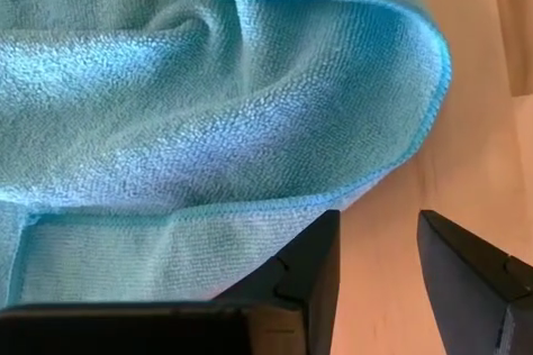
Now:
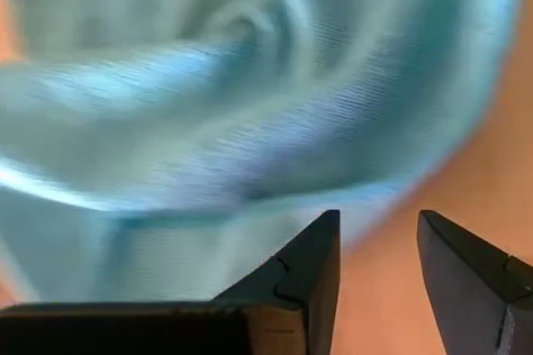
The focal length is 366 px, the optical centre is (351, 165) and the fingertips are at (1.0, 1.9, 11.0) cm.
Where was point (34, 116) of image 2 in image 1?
out of view
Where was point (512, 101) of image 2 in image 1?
[444, 119]
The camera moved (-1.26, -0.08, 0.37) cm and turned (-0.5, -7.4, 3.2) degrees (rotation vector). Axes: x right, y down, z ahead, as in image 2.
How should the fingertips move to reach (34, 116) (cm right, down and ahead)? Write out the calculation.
In image 1: out of view, so can't triangulate
Estimated depth ~ 16.4 cm
Right of the camera ~ -14.5 cm
Down from the camera ~ -2.2 cm
From the fingertips = (right, down, depth) - fingertips = (-14.5, -2.2, 16.4) - (1.0, 1.9, 11.0) = (-15.5, -4.1, 5.4) cm
Would closing now pinch that exact spot? no
